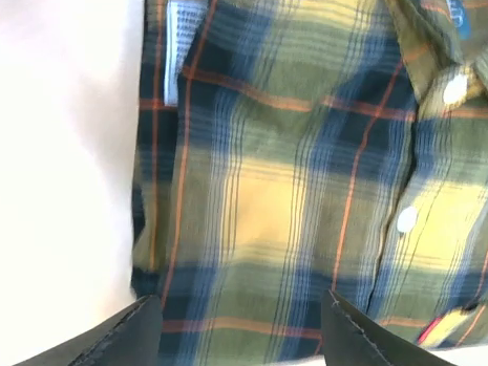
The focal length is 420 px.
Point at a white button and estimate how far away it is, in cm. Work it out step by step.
Pixel: (407, 217)
Opposite edges: (403, 232), (411, 207)
Size in pixels = √((411 − 403)² + (232 − 207)²) = 26 px
Physical size ≈ 1.5 cm
Distance from the camera = focal length × physical size / size in pixels = 420 × 1.5 / 26 = 24.2 cm
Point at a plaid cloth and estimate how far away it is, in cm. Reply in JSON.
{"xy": [323, 126], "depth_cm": 22.3}
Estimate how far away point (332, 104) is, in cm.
21.6
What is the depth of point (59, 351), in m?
0.094
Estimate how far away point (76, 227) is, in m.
0.250
